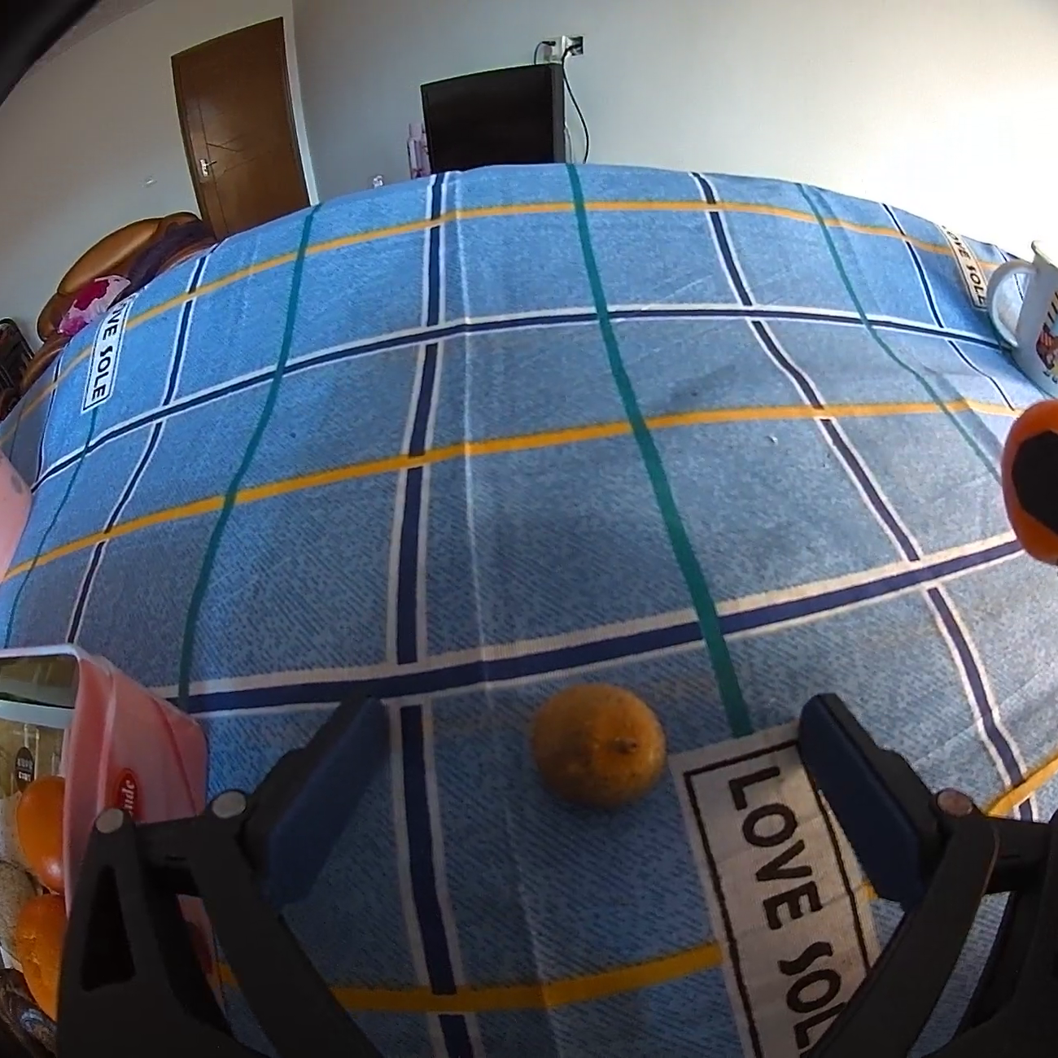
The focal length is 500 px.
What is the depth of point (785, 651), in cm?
12.2
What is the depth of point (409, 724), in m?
0.108
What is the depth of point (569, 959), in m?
0.077
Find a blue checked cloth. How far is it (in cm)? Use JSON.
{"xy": [455, 446], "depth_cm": 16.2}
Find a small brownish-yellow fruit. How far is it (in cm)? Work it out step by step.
Position in the image: (596, 740)
Endpoints: (532, 745), (665, 745)
Size in the image = 665 - 532 = 133 px
Actual size: about 2.6 cm
Depth = focal length * actual size / size in the image = 500 * 2.6 / 133 = 9.8 cm
